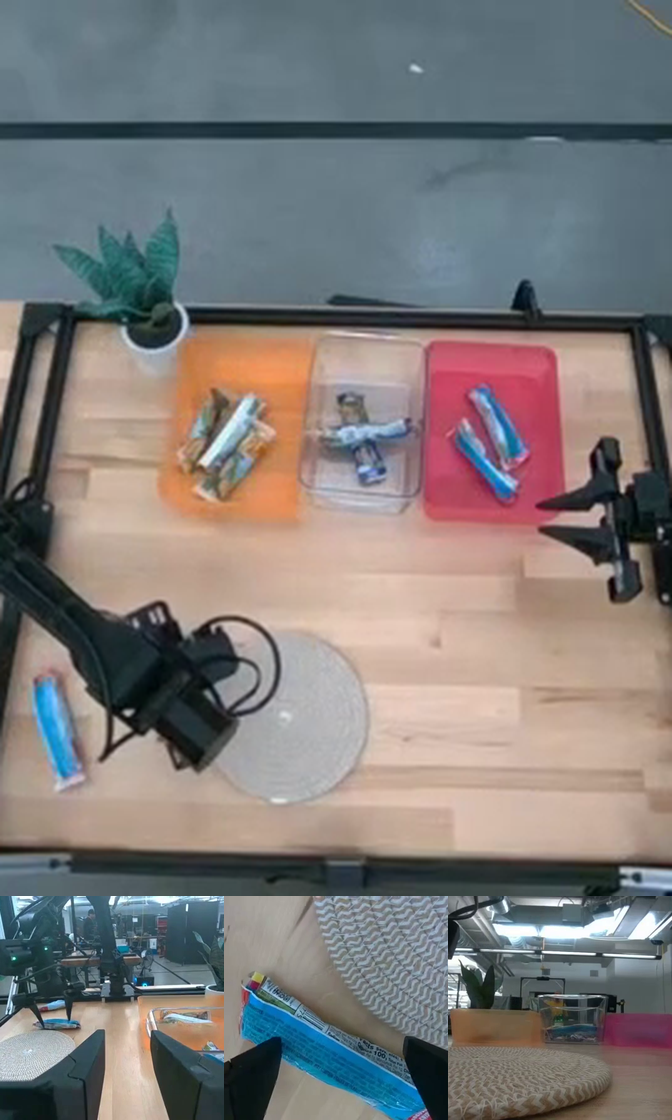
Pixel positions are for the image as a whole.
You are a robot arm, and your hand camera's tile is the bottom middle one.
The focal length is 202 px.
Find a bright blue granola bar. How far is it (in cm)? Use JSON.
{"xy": [328, 1054], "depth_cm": 11.1}
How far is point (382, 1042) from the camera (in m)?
0.127
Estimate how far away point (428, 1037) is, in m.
0.119
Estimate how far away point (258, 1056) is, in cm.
7.9
